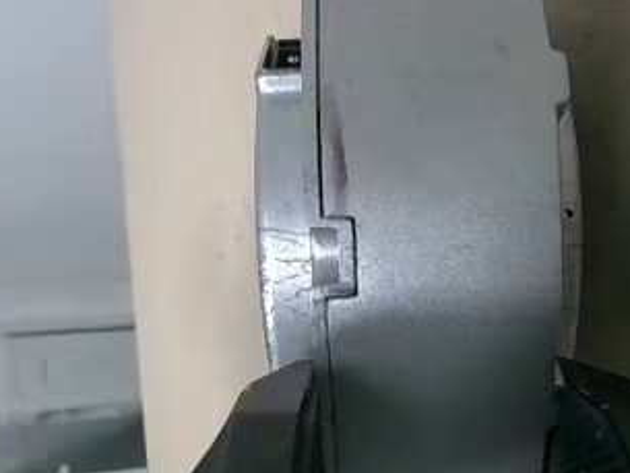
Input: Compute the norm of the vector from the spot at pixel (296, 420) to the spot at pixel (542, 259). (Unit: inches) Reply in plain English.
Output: 1.2 inches
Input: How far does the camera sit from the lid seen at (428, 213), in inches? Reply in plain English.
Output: The camera is 3.3 inches from the lid seen at (428, 213).
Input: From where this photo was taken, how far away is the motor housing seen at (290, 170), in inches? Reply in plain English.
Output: The motor housing seen at (290, 170) sits about 3.6 inches away.
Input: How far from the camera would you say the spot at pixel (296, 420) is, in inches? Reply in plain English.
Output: I'd say 3.0 inches.
